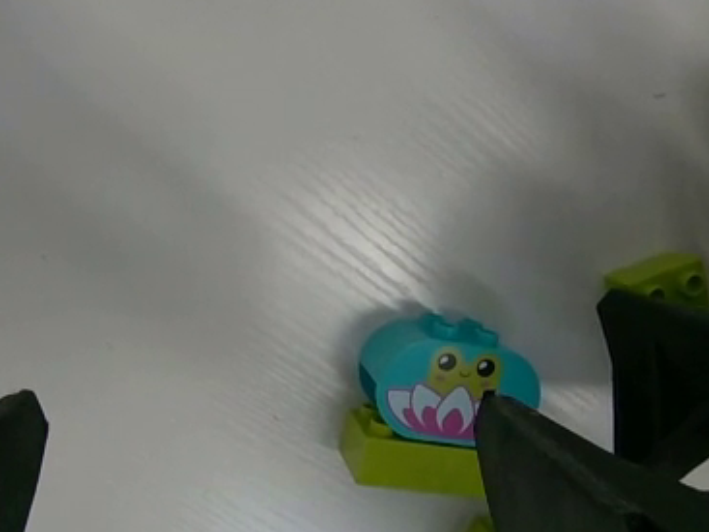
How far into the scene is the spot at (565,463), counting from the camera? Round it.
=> 11 cm.
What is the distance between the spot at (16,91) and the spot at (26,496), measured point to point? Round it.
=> 17 cm.
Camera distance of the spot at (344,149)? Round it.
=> 29 cm.
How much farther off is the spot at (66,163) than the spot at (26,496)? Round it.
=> 13 cm.
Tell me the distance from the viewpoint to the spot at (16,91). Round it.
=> 26 cm.
